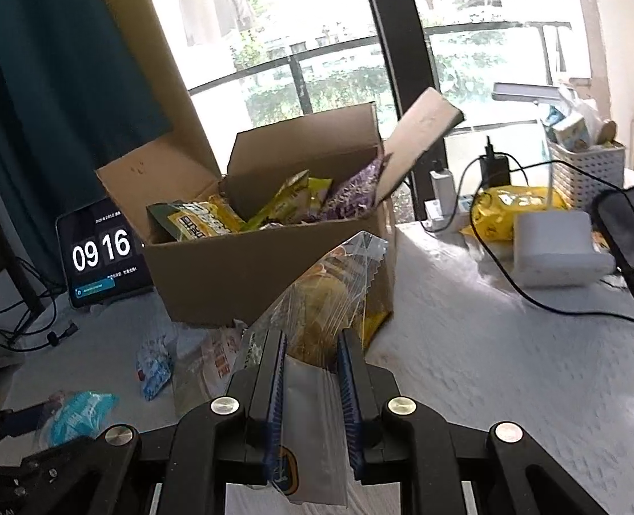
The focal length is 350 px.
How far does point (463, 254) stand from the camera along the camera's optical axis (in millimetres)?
428

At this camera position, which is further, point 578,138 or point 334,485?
point 578,138

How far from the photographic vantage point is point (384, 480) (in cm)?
6.6

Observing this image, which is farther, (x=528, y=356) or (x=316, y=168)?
(x=316, y=168)

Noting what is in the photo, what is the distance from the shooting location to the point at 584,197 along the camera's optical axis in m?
0.35

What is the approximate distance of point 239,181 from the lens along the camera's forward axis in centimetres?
56.5

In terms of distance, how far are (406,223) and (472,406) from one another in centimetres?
33.9

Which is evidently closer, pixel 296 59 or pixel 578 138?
pixel 578 138

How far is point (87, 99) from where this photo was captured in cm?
46.1

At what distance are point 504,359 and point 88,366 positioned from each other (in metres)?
0.51

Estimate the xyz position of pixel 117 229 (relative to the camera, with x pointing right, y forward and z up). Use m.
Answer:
(-0.347, 0.542, 0.047)

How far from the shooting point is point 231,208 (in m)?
0.54

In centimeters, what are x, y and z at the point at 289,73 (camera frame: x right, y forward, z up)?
(-15.3, 179.2, 103.4)

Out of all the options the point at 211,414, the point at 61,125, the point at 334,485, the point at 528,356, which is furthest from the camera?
the point at 61,125

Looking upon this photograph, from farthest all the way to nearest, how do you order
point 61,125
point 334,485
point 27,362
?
point 61,125, point 27,362, point 334,485

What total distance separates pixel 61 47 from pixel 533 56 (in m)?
2.24

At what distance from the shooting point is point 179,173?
49.4 cm

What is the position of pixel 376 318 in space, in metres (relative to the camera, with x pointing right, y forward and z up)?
(0.060, 0.352, -0.063)

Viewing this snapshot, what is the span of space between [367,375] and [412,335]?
0.27 m

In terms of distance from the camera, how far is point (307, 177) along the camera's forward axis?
18.74 inches

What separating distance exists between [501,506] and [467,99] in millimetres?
2145

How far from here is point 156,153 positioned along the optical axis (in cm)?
47.0

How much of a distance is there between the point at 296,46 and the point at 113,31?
5.152 feet
